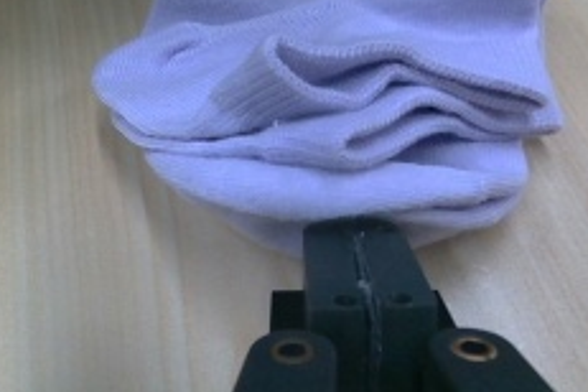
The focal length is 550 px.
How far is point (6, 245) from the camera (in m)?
0.12
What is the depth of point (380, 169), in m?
0.09
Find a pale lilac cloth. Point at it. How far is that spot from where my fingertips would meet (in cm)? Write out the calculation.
Where the fingertips would meet: pixel (342, 271), depth ≈ 11.2 cm
Pale lilac cloth: pixel (324, 95), depth ≈ 9.1 cm
Forward = object depth − fingertip depth = 9.1 − 11.2 = -2.1 cm
Right of the fingertips ≈ -0.5 cm
Down from the fingertips ≈ -3.0 cm
Total distance = √(forward² + right² + down²) = √((-2.1)² + (-0.5)² + (-3.0)²) = 3.7 cm
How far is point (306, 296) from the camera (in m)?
0.07
